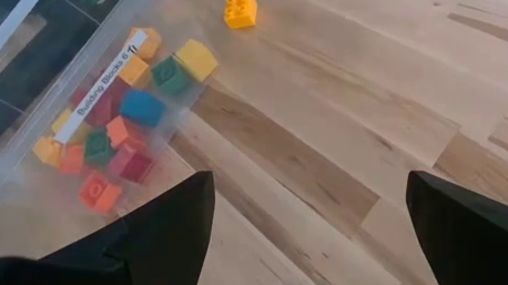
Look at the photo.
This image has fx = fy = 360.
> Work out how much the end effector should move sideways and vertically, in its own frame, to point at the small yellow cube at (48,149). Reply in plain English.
The alignment correction needed for the small yellow cube at (48,149) in the gripper's frame is 196 millimeters to the left and 64 millimeters down.
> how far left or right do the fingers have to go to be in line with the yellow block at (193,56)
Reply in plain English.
The left-right offset of the yellow block at (193,56) with respect to the end effector is 103 millimeters to the left.
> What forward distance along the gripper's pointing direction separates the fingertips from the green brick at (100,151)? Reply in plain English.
Only counting the approach direction, the green brick at (100,151) is forward of the fingertip plane by 202 millimeters.
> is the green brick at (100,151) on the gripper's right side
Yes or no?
no
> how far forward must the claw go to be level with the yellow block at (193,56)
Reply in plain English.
In the pointing direction, the distance still to close between the jaws and the yellow block at (193,56) is 286 millimeters.
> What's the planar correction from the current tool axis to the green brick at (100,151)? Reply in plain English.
In the gripper's frame, pointing the fingers straight at the green brick at (100,151) calls for a shift of 176 millimeters to the left and 84 millimeters down.
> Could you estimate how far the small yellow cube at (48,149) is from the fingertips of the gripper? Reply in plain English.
The small yellow cube at (48,149) sits 263 millimeters from the gripper's fingertips.
